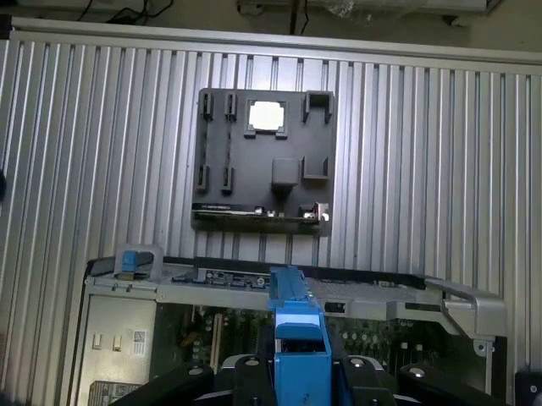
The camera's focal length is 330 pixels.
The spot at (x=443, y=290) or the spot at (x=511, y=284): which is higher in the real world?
Of the spot at (x=443, y=290) and the spot at (x=511, y=284), the spot at (x=443, y=290) is higher.
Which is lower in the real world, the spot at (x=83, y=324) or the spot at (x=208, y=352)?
Of the spot at (x=83, y=324) and the spot at (x=208, y=352), the spot at (x=208, y=352) is lower.
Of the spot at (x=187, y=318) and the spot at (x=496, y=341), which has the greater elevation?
Of the spot at (x=187, y=318) and the spot at (x=496, y=341), the spot at (x=496, y=341) is higher.
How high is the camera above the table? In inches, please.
The camera is 19.4 inches above the table.
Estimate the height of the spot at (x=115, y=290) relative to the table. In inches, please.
Measured up from the table, the spot at (x=115, y=290) is at 6.6 inches.
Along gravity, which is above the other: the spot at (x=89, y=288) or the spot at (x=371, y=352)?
The one that's higher is the spot at (x=89, y=288).
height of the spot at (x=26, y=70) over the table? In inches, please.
Measured up from the table, the spot at (x=26, y=70) is at 0.0 inches.
